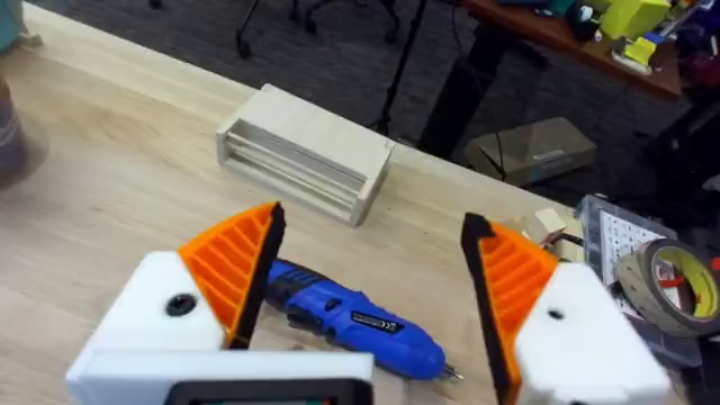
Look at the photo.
[request] Range to the point at (x=671, y=335), in cm? Leave out the unit.
[reply] 44.8
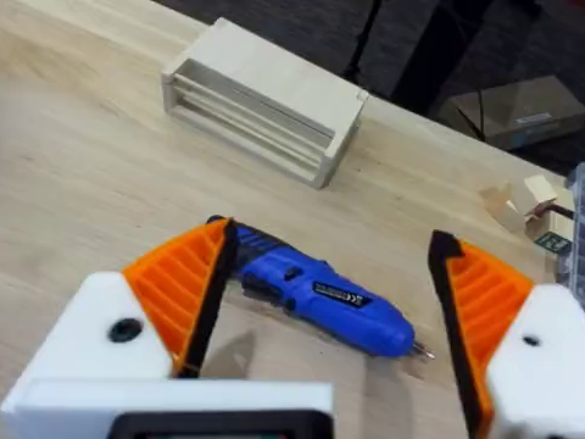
[request] Range to the point at (x=477, y=76), in cm? Leave out the unit.
[reply] 202.6
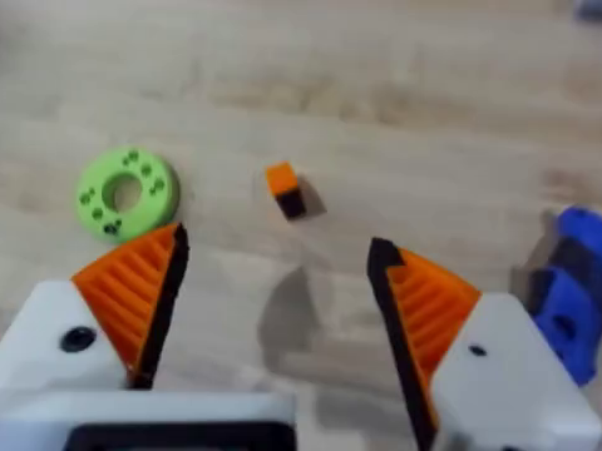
[request] Range to the point at (x=429, y=229), in cm? Leave out the unit.
[reply] 37.8
